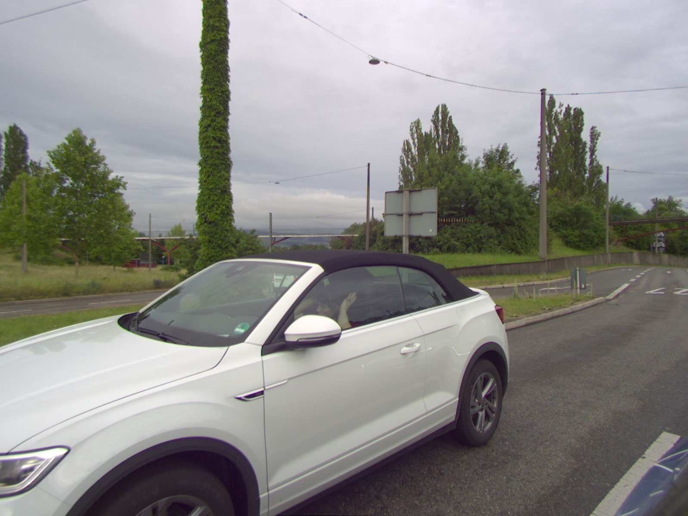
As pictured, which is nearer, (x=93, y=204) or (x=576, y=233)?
(x=93, y=204)

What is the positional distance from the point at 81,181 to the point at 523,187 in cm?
3252

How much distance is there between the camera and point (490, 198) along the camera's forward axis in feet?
108

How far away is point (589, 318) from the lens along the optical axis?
1070cm

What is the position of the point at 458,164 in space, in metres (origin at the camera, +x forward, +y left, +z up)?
(35.33, -9.35, 7.32)

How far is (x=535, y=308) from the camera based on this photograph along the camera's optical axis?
1111 cm

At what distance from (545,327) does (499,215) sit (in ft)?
82.6

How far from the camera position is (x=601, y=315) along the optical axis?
11170 mm

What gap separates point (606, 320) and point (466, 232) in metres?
23.0

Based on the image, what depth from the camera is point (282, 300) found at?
3973mm

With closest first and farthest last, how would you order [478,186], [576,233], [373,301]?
[373,301] → [478,186] → [576,233]

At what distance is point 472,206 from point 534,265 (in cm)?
856

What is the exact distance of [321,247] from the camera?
319 cm

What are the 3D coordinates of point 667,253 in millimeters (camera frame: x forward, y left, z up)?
(80246, -58596, 708)

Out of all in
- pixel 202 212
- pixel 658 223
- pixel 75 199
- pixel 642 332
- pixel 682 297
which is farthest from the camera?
pixel 658 223

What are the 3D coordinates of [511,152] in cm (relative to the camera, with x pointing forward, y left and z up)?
(3864, -1485, 900)

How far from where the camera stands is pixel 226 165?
14.4 meters

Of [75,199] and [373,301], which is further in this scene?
[75,199]

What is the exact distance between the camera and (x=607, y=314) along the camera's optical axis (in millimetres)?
11581

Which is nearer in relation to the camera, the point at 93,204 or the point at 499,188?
the point at 93,204

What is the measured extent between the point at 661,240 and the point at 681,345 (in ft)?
291

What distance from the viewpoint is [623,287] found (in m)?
20.9

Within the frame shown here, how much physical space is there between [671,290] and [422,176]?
23.8 meters
